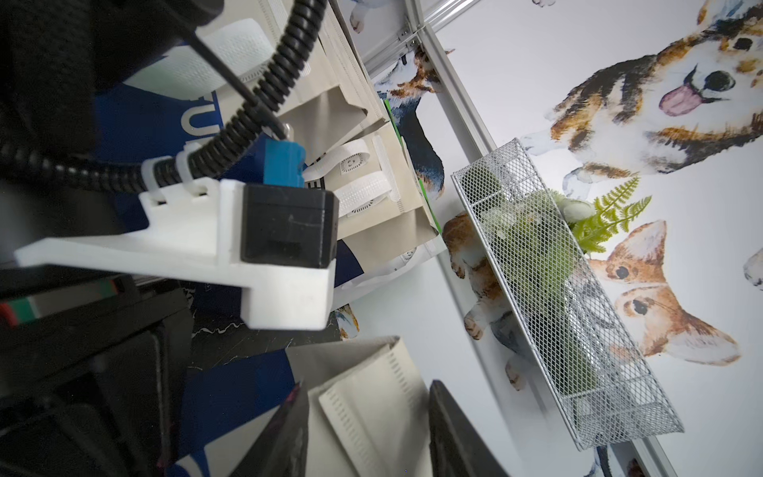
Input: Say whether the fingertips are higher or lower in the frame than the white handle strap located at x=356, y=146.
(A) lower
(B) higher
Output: (A) lower
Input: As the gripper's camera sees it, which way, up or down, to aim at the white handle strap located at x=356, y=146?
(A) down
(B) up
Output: (B) up
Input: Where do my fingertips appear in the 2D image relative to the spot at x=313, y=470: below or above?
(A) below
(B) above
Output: (B) above
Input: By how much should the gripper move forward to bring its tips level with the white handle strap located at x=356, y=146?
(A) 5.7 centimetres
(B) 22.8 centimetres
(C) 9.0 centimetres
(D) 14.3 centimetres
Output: (B) 22.8 centimetres
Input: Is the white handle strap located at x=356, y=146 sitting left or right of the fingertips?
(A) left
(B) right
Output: (A) left
